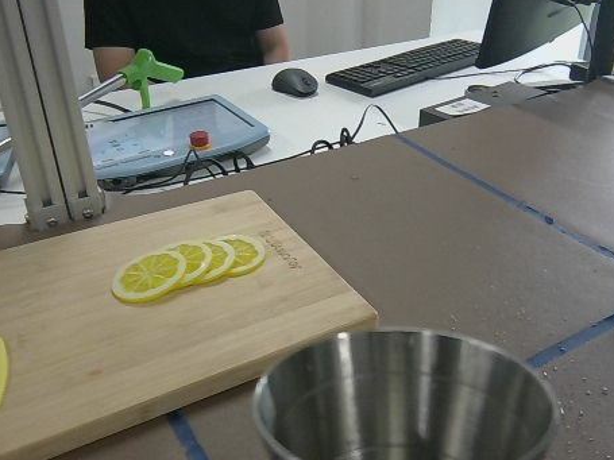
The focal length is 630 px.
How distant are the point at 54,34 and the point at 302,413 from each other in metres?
0.497

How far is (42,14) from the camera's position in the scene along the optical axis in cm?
52.7

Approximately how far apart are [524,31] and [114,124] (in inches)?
27.21

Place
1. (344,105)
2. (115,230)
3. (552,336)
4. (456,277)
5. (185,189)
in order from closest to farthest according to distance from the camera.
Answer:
1. (552,336)
2. (456,277)
3. (115,230)
4. (185,189)
5. (344,105)

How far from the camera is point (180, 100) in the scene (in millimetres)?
1140

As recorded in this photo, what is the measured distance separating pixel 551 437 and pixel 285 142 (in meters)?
0.947

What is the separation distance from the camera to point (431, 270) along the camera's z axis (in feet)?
1.762

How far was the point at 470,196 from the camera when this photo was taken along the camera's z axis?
0.650m

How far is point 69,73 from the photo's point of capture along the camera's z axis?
0.558 meters

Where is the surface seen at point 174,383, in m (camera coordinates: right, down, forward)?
(-0.085, 0.099, 0.407)

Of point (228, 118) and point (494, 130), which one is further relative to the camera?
point (228, 118)

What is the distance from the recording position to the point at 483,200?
2.102 ft

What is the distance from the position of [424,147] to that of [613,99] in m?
0.342

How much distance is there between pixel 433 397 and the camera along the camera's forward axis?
15.5 centimetres

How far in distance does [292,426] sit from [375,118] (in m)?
1.028

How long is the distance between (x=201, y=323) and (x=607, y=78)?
2.616 feet

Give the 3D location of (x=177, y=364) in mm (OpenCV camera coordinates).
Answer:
(-86, 90, 422)

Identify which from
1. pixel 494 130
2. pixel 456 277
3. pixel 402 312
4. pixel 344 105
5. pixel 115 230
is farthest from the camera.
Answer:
pixel 344 105

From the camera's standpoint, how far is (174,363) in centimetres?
42.3

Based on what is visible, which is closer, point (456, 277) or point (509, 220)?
point (456, 277)

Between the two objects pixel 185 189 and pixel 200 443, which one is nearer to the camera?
pixel 200 443

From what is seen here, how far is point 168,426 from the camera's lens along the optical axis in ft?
1.307

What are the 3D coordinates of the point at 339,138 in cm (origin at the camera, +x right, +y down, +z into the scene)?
(5.4, -15.2, 104.3)
